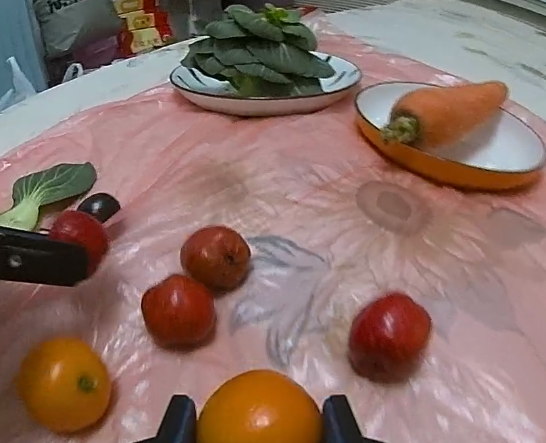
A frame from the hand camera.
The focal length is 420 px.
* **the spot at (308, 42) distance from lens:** 36.7 cm
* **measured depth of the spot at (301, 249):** 21.9 cm
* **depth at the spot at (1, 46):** 105.7 cm
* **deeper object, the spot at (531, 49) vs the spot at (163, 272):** the spot at (531, 49)
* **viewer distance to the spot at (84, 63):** 135.3 cm
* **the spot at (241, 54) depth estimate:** 33.6 cm
